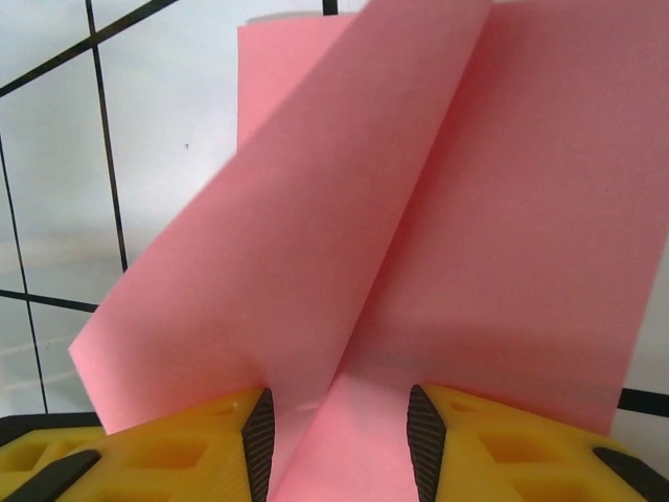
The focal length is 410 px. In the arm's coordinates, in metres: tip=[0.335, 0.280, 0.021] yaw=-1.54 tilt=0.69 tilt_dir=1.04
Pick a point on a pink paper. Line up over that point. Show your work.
Pink paper: pixel (509, 295)
Spot straight below the gripper: (365, 391)
Gap right in the picture ~ 0.033 m
Gap up in the picture ~ 0.027 m
Picture right, in the arm's axes = (cos(yaw), sin(yaw)) = (cos(-1.54), sin(-1.54)) = (0.031, -1.000)
Picture up, in the arm's axes = (-sin(yaw), cos(yaw)) = (1.000, 0.031)
Move = gap right * picture right + gap up * picture up = 0.033 * (0.031, -1.000) + 0.027 * (1.000, 0.031) = (0.028, -0.032) m
New position = tip + move = (0.335, 0.280) + (0.028, -0.032) = (0.363, 0.248) m
Length of the move = sqrt(0.028**2 + (-0.032)**2) = 0.043 m
Lined up before the move (within 0.02 m)? 0.043 >= 0.02, so no
